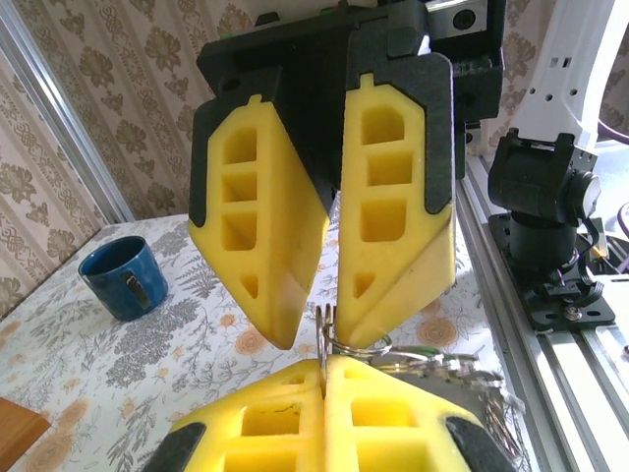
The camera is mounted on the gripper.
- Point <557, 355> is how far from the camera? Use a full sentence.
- The distance from the camera to point <557, 355> comes out to 33.5 cm.
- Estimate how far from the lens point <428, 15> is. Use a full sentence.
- Point <428, 15> lies at roughly 11.0 cm from the camera.
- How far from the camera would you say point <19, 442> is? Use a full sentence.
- Looking through the camera, point <19, 442> is about 37.6 cm away.
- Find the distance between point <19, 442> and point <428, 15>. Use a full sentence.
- The segment joining point <19, 442> and point <428, 15> has a length of 50.0 cm.
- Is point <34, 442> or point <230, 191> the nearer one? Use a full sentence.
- Depth-wise, of point <34, 442> and point <230, 191>, the nearer is point <230, 191>.
